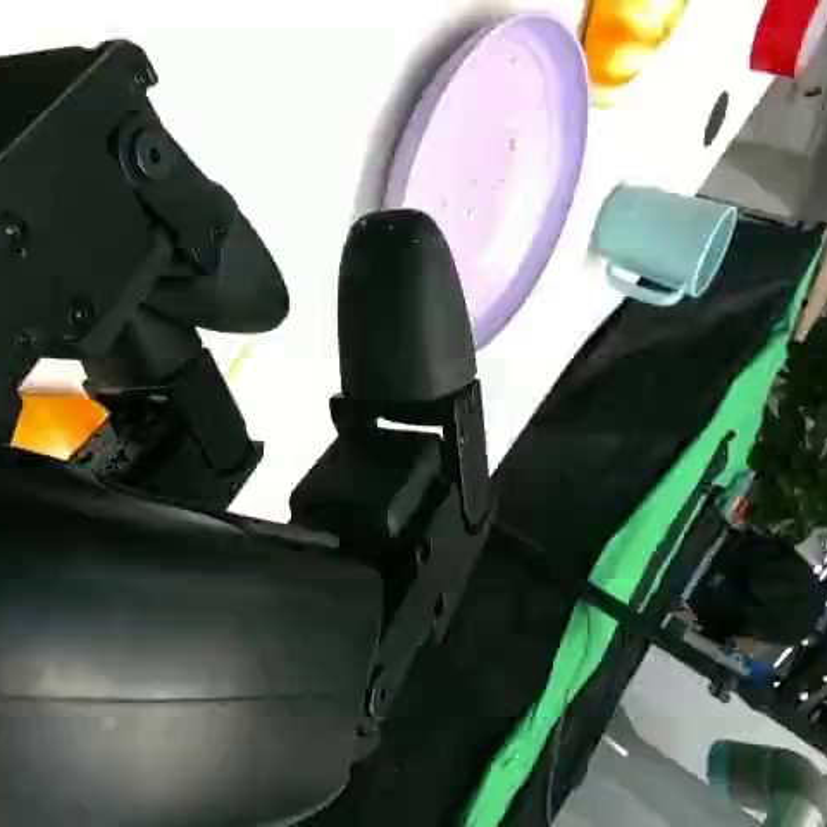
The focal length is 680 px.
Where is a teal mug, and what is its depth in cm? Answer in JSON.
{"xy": [660, 240], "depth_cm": 54.3}
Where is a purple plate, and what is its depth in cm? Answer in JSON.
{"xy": [498, 162], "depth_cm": 40.0}
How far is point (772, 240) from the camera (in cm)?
105.4
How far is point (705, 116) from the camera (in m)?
0.676
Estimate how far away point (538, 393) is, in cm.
63.3
